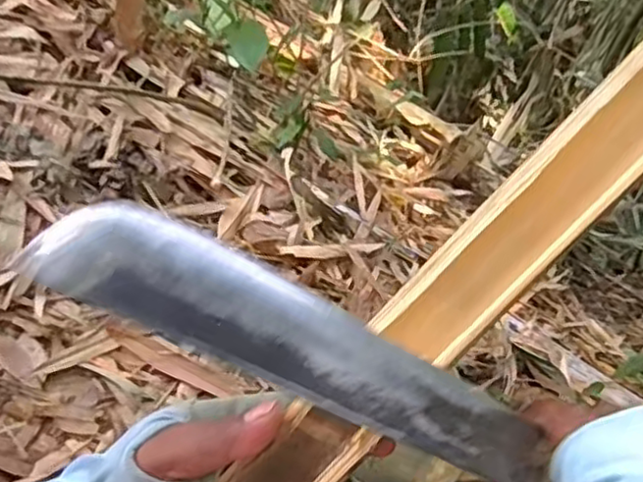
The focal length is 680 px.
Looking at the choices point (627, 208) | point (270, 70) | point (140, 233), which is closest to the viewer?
point (140, 233)

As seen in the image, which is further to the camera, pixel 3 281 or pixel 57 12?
pixel 57 12

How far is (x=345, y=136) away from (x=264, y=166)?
601mm

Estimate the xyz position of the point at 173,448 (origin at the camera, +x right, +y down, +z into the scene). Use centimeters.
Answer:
(-6.6, 9.4, 30.2)

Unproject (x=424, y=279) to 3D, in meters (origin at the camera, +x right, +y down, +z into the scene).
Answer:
(0.046, 0.018, 0.294)

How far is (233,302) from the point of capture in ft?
0.794

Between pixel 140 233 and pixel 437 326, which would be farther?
pixel 437 326

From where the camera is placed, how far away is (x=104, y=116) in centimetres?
122.9

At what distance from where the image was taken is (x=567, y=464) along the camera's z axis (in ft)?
0.860

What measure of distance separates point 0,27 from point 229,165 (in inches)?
17.95

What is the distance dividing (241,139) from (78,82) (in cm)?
27.8

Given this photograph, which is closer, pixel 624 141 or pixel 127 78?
pixel 624 141

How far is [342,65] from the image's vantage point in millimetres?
1946

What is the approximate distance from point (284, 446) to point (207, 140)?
1.002m

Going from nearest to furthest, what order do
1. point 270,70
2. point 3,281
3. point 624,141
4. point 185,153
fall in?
point 624,141 → point 3,281 → point 185,153 → point 270,70

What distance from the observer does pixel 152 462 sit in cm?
29.9

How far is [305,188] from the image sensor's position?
1.242 metres

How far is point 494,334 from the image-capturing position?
1045 millimetres

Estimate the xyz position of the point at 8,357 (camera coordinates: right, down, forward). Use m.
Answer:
(-0.404, 0.159, 0.924)

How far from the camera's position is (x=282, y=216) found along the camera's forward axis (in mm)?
1197

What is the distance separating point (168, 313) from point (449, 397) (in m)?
0.116

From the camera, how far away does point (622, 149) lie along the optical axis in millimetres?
292

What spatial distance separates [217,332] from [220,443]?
0.276 ft
